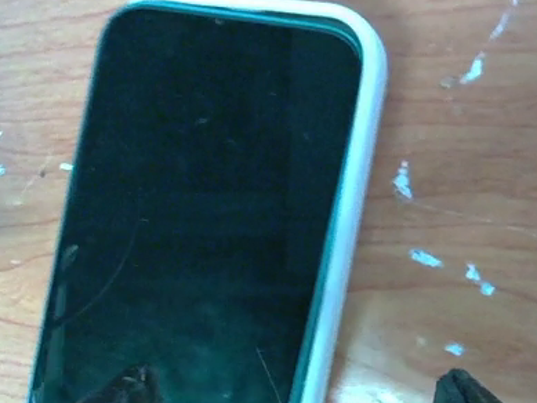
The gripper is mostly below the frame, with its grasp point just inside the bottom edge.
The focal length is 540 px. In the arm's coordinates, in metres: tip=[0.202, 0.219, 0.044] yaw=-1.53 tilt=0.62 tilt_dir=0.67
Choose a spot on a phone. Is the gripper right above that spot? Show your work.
Phone: pixel (217, 185)
Where the gripper would land: (360, 339)
Error right in the image ≈ -0.031 m
Error up in the image ≈ 0.037 m
Image right, in the arm's axes = (cos(yaw), sin(yaw)) = (cos(-1.53), sin(-1.53)) = (0.041, -0.999)
Image up, in the arm's axes = (-sin(yaw), cos(yaw)) = (0.999, 0.041)
Move = error right * image right + error up * image up = -0.031 * (0.041, -0.999) + 0.037 * (0.999, 0.041) = (0.036, 0.032) m
Goal = tip + move = (0.202, 0.219) + (0.036, 0.032) = (0.238, 0.251) m
Length of the move = sqrt(0.036^2 + 0.032^2) = 0.048 m
Lined up (within 0.02 m)? 0.048 >= 0.02, so no
